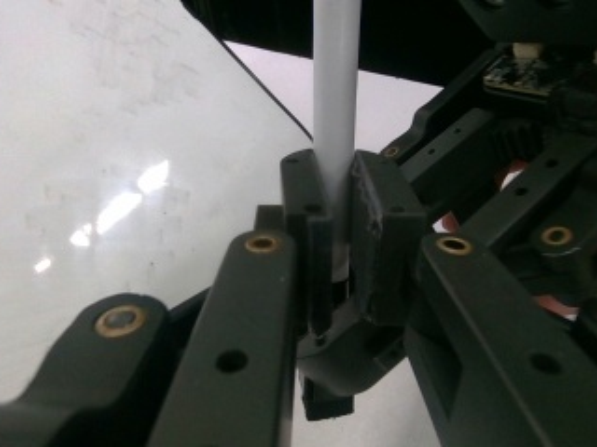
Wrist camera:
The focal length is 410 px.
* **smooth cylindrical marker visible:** Yes
